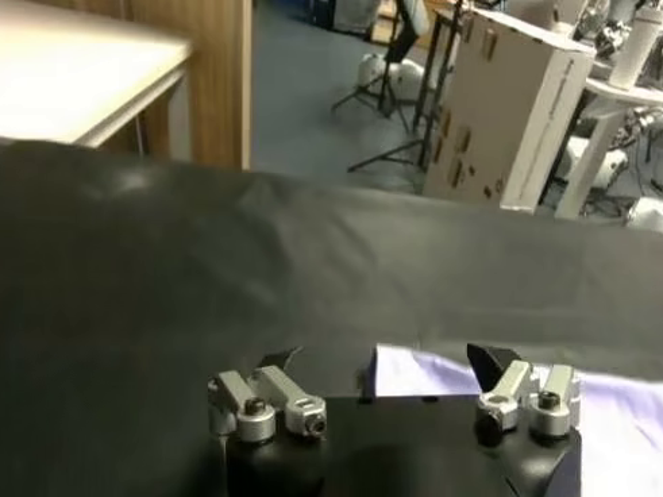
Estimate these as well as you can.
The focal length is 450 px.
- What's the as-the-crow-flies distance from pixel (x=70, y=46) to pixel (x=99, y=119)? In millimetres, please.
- 278 mm
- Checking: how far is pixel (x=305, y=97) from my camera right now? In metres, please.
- 3.318 m
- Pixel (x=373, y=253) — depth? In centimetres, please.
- 35.1 cm
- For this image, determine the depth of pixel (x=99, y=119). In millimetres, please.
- 542 mm
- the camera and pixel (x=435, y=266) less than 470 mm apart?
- yes
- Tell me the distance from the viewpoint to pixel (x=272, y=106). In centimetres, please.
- 306.9 cm
